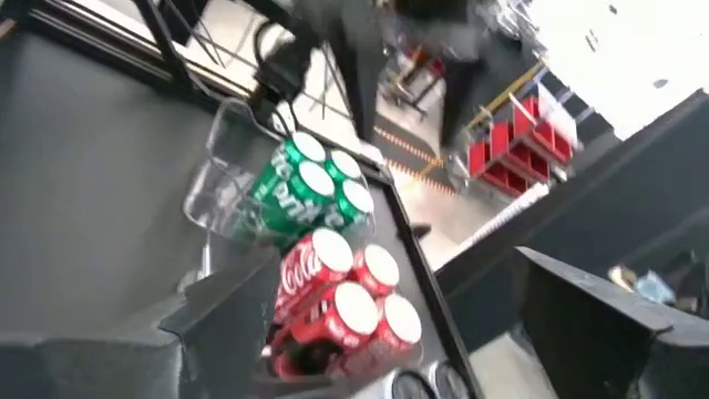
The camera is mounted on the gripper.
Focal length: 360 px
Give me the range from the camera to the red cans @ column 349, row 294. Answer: 0.37 metres
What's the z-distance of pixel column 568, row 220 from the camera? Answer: 1.35 metres
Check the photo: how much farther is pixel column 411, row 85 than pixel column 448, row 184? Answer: 1.01 metres
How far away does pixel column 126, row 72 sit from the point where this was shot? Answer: 0.57 metres
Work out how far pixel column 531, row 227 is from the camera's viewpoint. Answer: 1.43 metres
